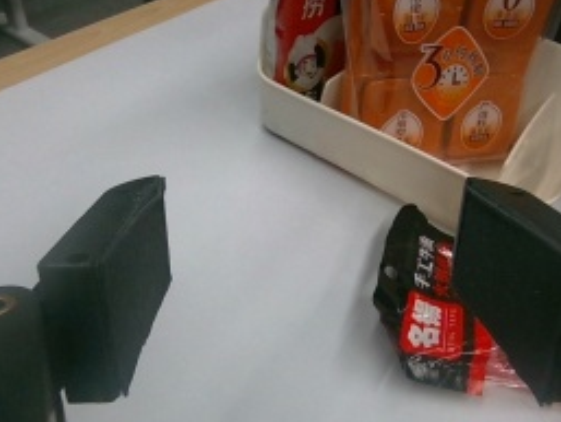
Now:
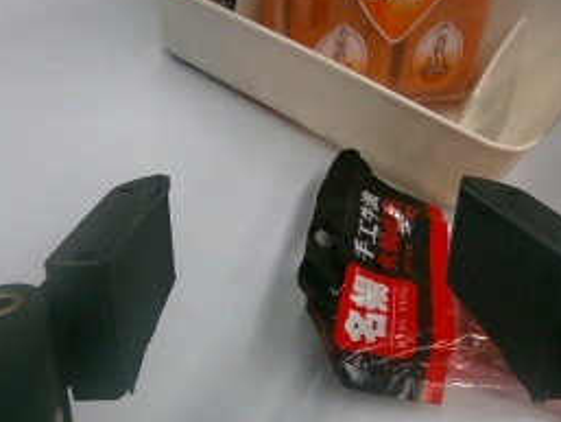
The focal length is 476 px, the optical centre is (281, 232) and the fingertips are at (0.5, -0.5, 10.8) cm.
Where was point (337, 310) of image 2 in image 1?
[402, 324]
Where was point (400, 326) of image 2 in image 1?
[450, 337]
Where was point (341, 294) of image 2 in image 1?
[405, 312]
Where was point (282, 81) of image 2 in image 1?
[355, 152]
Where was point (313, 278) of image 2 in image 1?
[384, 301]
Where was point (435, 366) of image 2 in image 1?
[476, 367]
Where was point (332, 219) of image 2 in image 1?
[397, 258]
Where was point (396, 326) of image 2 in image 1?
[446, 337]
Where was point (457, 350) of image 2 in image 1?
[493, 356]
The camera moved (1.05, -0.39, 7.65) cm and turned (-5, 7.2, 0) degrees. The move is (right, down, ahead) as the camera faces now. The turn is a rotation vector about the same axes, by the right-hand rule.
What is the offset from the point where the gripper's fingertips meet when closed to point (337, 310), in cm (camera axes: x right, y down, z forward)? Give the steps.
Match in image 1: (402, 324)
Lens distortion: small
With the camera's turn undone = (402, 324) rotated by (5, -7.2, 0) degrees = (339, 280)
Disparity in y = 280 - 310 = -30 px
Pixels from centre = 280 - 232 = 48 px
Depth = (focal length * move down - pixels from centre * move ahead) / disparity = (476 * (-0.39) - 48 * 7.65) / (-30) = (-185.64 - 367.2) / (-30) = -552.84 / (-30) = 18.4 cm
Right of the camera = (x - centre x) * depth / focal length = (337 - 281) * 18.4 / 476 = 2.2 cm
Down from the camera = (y - centre y) * depth / focal length = (310 - 232) * 18.4 / 476 = 3.0 cm
From the fingertips = (right, down, depth) - fingertips = (2.2, 3.0, 18.4) - (0.5, -0.5, 10.8) = (1.7, 3.5, 7.6) cm
Between the fingers? no
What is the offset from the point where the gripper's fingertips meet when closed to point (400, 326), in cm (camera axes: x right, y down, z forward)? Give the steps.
Match in image 1: (450, 337)
Lens distortion: small
With the camera's turn undone = (450, 337) rotated by (5, -7.2, 0) degrees = (383, 291)
Disparity in y = 291 - 326 = -35 px
Pixels from centre = 291 - 232 = 59 px
Depth = (focal length * move down - pixels from centre * move ahead) / disparity = (476 * (-0.39) - 59 * 7.65) / (-35) = (-185.64 - 451.35) / (-35) = -636.99 / (-35) = 18.2 cm
Right of the camera = (x - centre x) * depth / focal length = (400 - 281) * 18.2 / 476 = 4.5 cm
Down from the camera = (y - centre y) * depth / focal length = (326 - 232) * 18.2 / 476 = 3.6 cm
From the fingertips = (right, down, depth) - fingertips = (4.5, 3.6, 18.2) - (0.5, -0.5, 10.8) = (4.0, 4.1, 7.4) cm
Between the fingers? no
